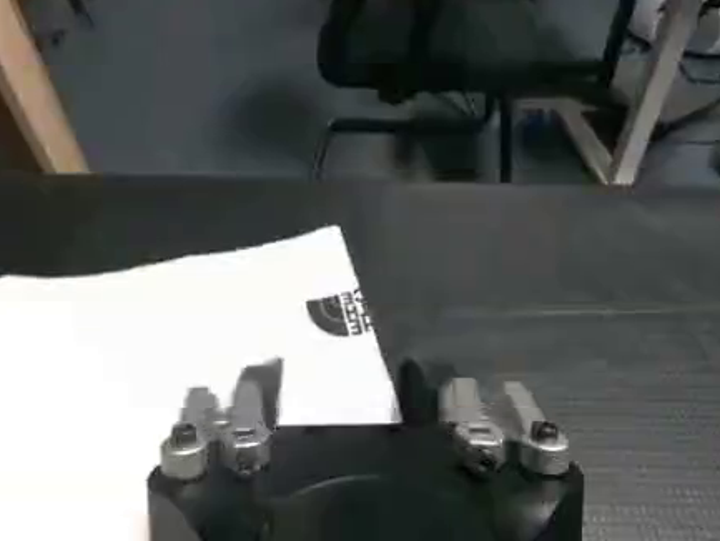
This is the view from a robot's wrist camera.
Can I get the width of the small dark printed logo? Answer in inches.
0.9in or so.
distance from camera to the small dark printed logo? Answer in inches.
Close to 9.2in.
